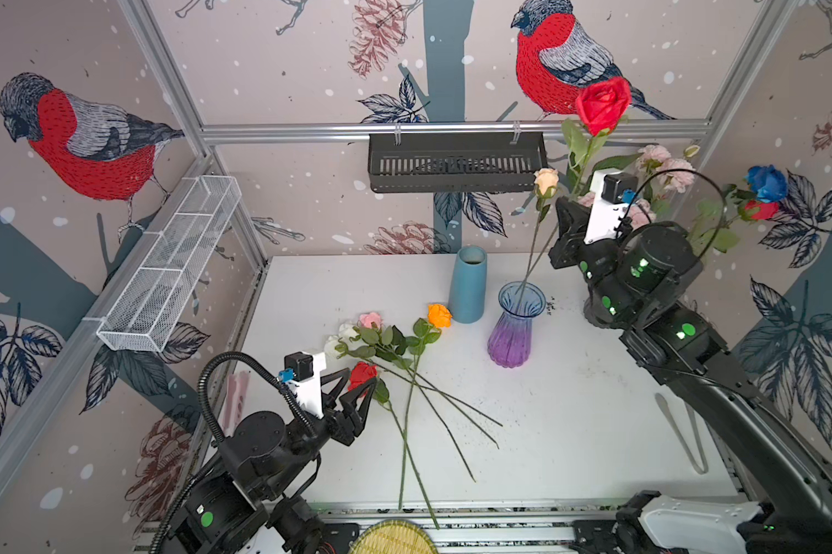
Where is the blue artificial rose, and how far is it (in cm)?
(767, 184), 72.9 cm
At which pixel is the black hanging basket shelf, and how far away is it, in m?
(439, 160), 1.103 m
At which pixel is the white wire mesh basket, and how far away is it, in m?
(141, 324), 0.702 m
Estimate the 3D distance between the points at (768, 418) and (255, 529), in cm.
58.9
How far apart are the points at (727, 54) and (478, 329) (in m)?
0.823
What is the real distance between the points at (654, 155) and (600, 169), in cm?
53.9
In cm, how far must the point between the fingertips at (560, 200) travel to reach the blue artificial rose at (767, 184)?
43.7
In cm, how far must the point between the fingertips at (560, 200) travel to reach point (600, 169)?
11.0
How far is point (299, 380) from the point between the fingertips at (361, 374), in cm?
13.3
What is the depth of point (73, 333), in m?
0.625
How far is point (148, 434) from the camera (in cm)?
80.0
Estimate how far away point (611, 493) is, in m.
0.805
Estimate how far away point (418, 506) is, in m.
0.810
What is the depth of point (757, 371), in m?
0.830
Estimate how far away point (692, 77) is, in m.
0.897
